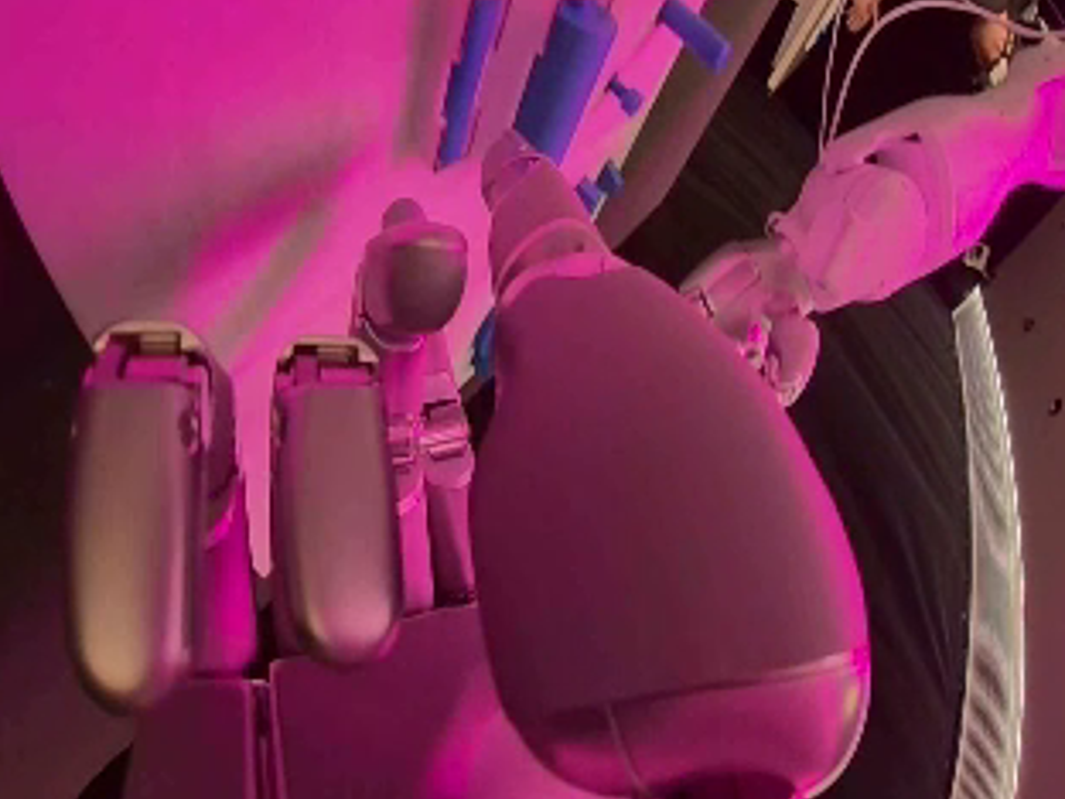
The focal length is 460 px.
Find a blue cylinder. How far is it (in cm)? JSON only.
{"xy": [581, 35], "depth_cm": 13.9}
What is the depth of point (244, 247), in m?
0.12
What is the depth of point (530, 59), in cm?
14.8
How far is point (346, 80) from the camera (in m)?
0.11
